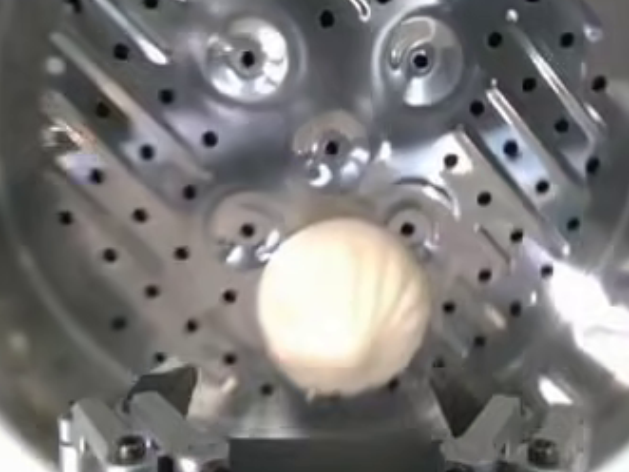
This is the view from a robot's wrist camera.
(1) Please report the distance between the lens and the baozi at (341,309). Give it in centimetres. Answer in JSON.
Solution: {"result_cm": 25.4}
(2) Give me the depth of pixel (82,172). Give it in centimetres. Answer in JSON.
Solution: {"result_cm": 26.2}
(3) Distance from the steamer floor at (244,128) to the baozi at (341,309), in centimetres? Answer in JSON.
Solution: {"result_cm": 8.5}
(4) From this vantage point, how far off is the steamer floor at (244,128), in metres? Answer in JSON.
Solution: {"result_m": 0.264}
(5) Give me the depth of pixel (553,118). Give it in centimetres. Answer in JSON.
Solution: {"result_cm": 27.4}
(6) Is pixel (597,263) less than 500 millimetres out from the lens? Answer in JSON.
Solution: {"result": true}
